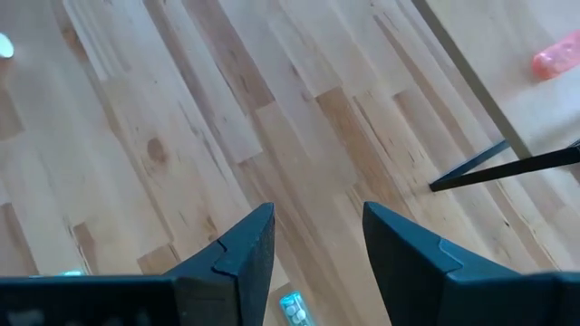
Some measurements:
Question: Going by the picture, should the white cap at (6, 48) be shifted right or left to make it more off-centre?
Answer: Left.

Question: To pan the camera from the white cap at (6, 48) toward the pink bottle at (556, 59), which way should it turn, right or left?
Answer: Right.

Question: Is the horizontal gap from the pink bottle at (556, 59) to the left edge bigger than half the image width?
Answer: Yes.

